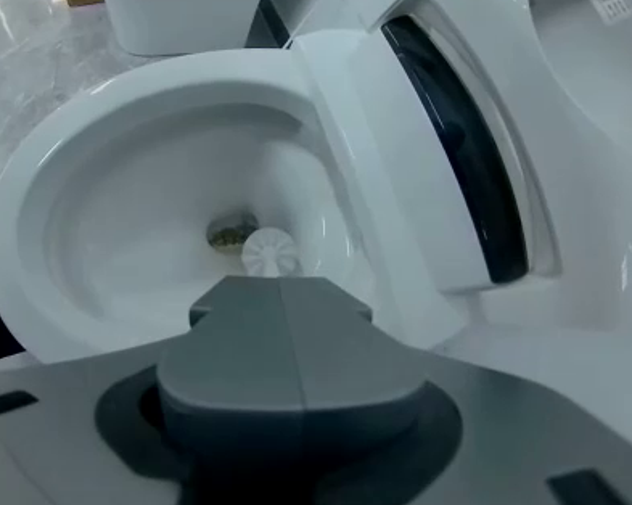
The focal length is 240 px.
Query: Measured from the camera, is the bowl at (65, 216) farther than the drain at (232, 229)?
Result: Nope
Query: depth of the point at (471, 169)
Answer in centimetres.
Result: Approximately 19.5 centimetres.
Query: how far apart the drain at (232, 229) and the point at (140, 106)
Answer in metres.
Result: About 0.288 metres.
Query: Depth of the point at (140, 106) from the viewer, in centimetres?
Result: Maybe 18.2 centimetres.
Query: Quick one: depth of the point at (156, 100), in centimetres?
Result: 18.8 centimetres.
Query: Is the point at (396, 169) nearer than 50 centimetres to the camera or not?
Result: Yep
